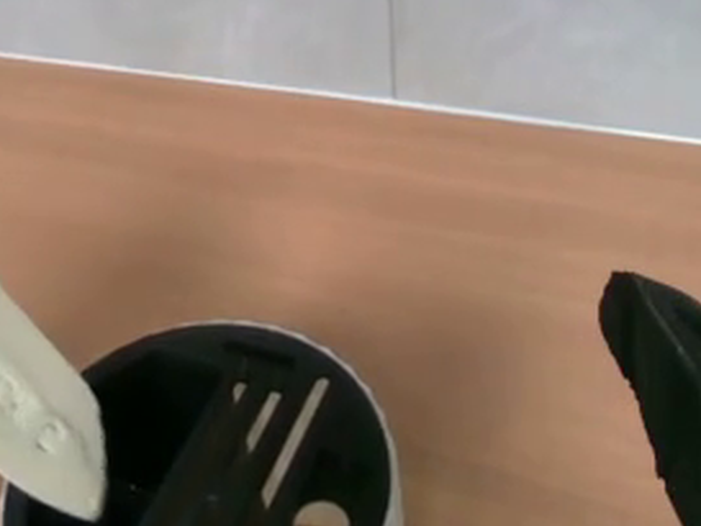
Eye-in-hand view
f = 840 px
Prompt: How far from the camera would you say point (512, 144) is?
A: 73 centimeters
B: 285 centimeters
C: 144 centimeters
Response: A

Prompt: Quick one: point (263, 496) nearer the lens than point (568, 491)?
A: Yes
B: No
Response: A

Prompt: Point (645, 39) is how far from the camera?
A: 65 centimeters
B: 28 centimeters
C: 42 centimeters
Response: A

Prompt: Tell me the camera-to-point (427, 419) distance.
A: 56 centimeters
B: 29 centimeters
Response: A

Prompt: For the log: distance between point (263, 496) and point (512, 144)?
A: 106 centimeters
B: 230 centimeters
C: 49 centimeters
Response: C

